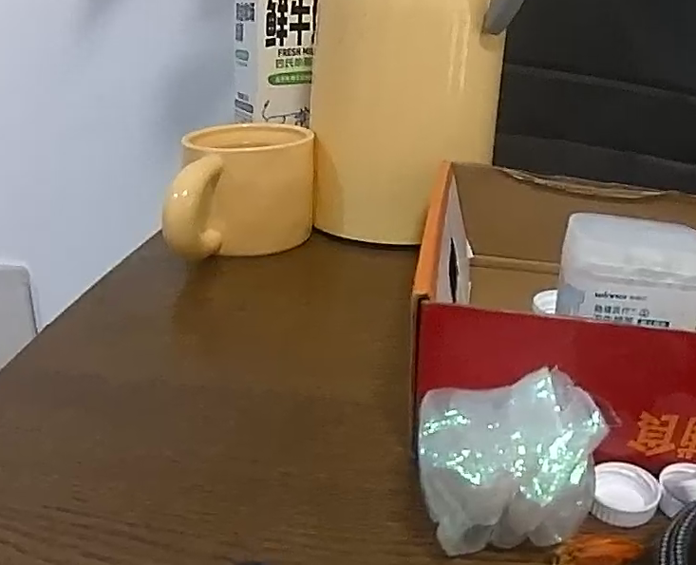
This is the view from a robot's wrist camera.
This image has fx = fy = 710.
What's farther from the viewpoint: the surface at (313, 153) or the iridescent plastic bag at (507, 459)?
Answer:
The surface at (313, 153)
Measured from the camera, is the surface at (593, 305) farther than the surface at (33, 90)?
Answer:
Nope
Tell me the distance from the viewpoint to the surface at (435, 401). Report lengths in m. No need to be exact.
Answer:
About 0.23 meters
What's the depth of the surface at (386, 211) in this frame? Report lengths in m. No need to be exact.
Answer:
About 0.50 meters
Which sits closer to the camera, the surface at (320, 5) or the surface at (253, 392), in this frame?
Answer:
The surface at (253, 392)
